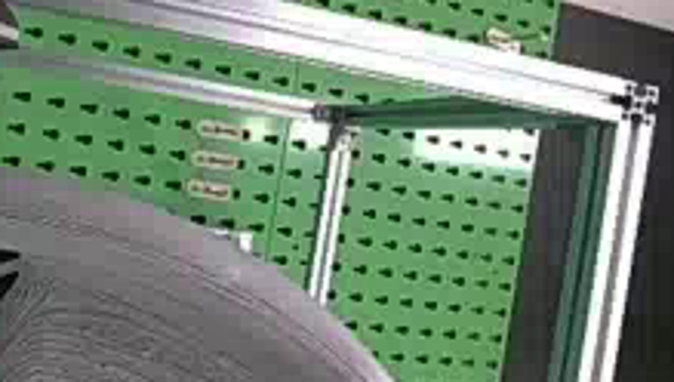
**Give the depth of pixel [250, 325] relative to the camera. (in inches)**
6.1 in.

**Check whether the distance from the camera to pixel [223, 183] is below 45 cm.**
No.

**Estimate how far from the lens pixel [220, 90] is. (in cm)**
62.5 cm.

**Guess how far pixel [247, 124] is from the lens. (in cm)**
110.3 cm.

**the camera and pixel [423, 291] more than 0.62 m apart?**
Yes.

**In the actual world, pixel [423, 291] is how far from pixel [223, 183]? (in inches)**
16.6 in.

